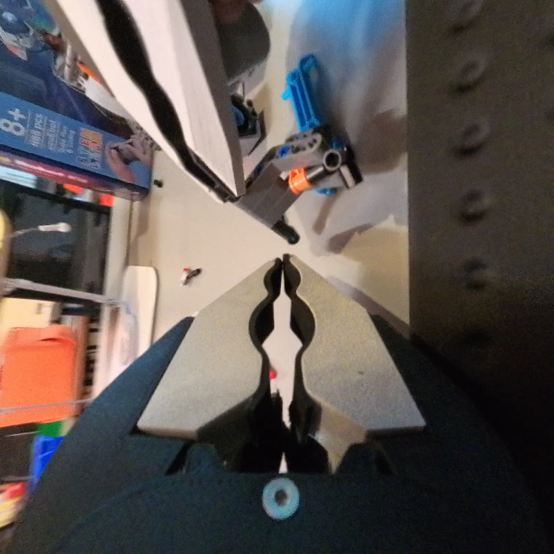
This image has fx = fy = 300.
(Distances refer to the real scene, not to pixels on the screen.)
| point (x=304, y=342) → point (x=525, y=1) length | 0.123 metres. |
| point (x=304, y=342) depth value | 0.106 metres. |
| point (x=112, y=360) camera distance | 0.510 metres. |
